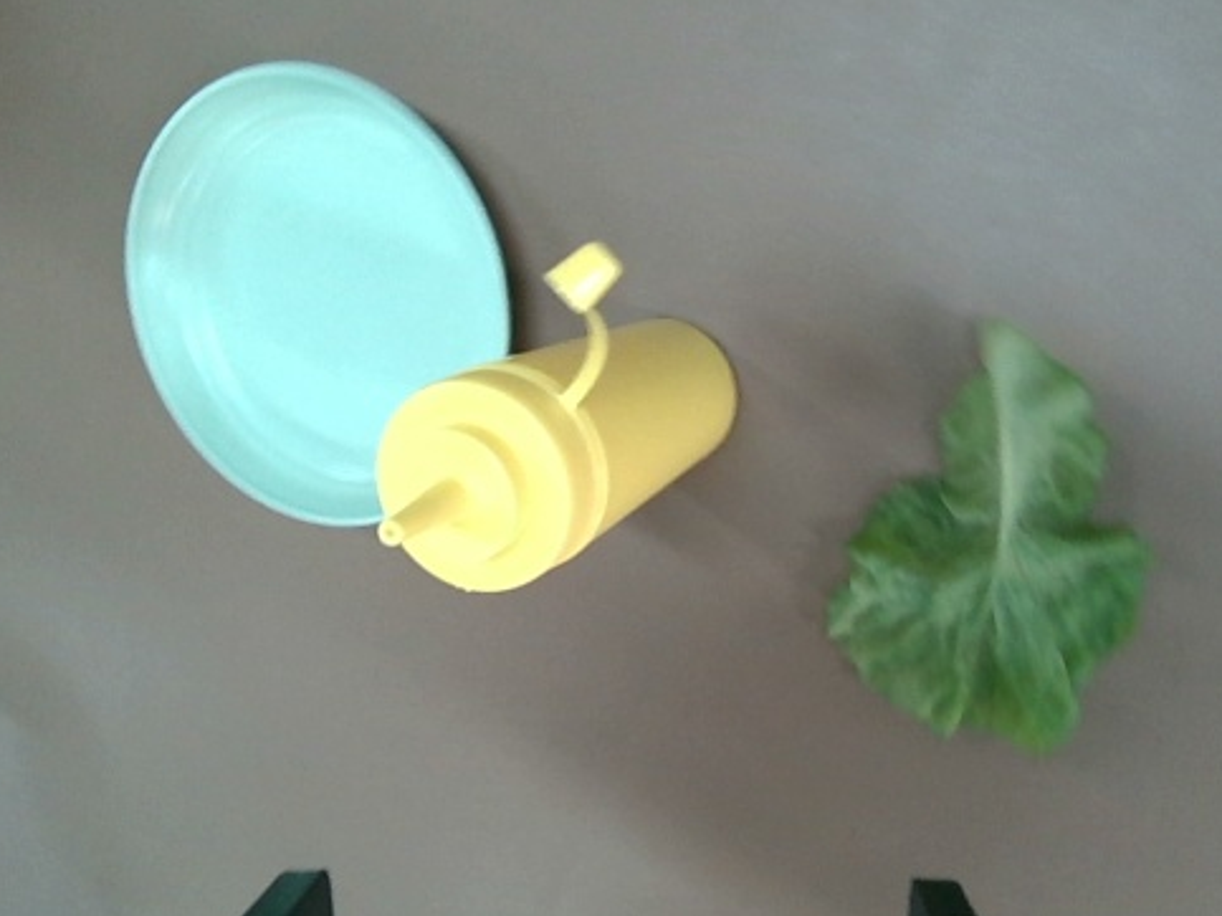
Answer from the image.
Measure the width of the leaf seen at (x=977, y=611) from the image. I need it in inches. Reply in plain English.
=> The estimated width of the leaf seen at (x=977, y=611) is 4.2 in.
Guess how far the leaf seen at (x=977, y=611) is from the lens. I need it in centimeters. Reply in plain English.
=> In camera coordinates, the leaf seen at (x=977, y=611) has a depth of 39.2 cm.
